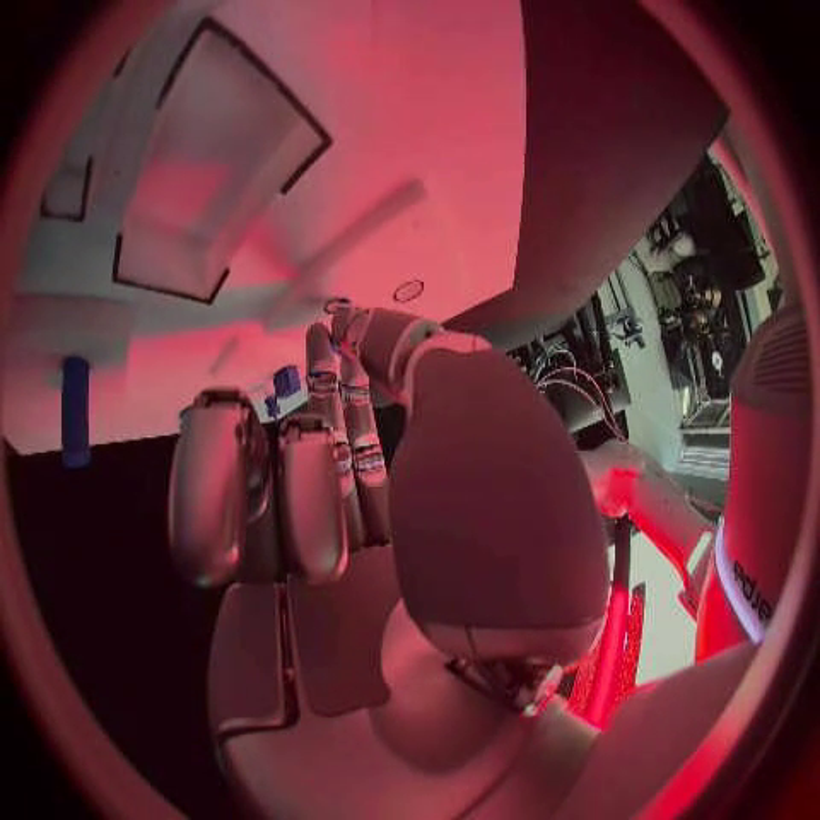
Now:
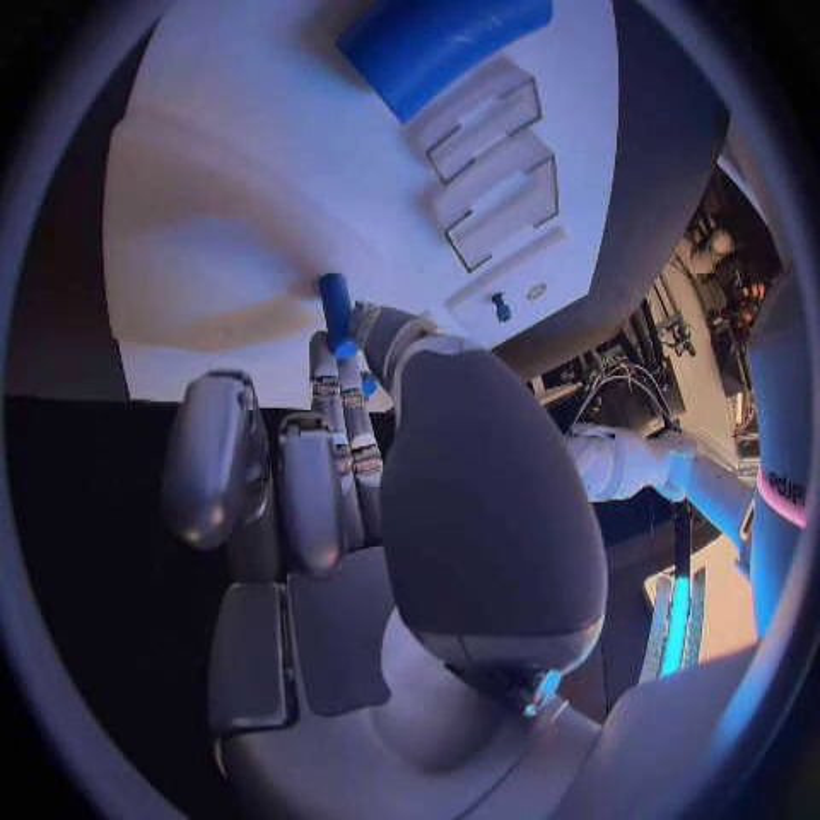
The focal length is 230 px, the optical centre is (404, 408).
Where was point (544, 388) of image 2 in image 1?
hidden
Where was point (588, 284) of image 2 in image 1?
[511, 275]
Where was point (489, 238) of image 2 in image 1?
[222, 241]
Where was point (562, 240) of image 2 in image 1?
[434, 205]
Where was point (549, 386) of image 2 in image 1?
hidden
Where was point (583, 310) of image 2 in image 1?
[511, 305]
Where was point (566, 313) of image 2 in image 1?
[485, 309]
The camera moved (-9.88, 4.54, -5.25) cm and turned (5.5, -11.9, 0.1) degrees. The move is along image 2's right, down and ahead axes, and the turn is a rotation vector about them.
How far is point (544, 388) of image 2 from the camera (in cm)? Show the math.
Match in image 1: hidden, so can't triangulate
Depth by eye ≈ 150.0 cm
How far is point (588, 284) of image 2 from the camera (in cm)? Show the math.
Match in image 1: (511, 275)
Lens distortion: too large to triangulate
Depth by eye ≈ 22.1 cm
